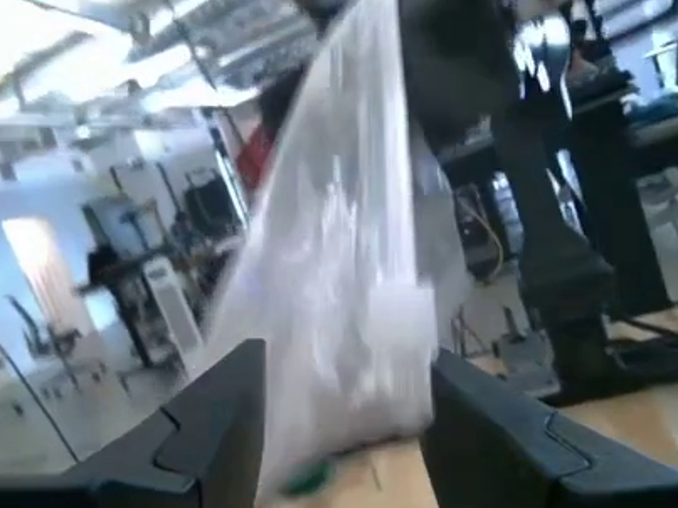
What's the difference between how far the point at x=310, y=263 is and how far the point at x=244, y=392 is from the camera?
about 4.1 centimetres
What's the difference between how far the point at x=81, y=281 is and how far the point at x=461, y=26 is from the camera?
about 408.0 centimetres
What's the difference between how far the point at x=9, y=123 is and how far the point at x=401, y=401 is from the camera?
about 411.3 centimetres
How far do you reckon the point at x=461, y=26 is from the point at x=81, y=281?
about 462.3 centimetres
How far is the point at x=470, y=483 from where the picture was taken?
about 8.0 centimetres
